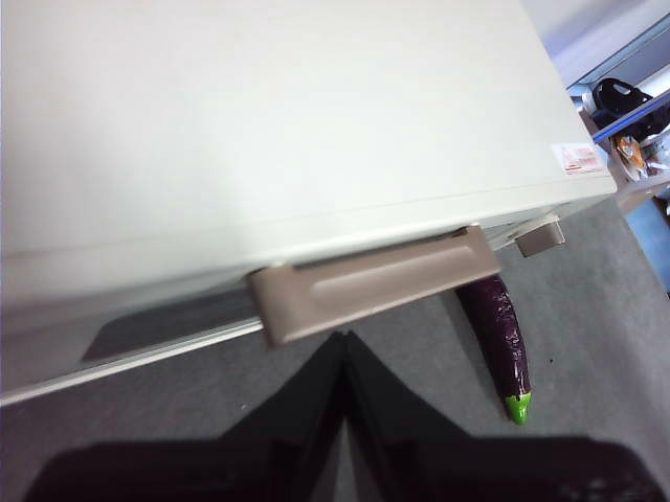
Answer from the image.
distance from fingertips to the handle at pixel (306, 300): 54 millimetres.
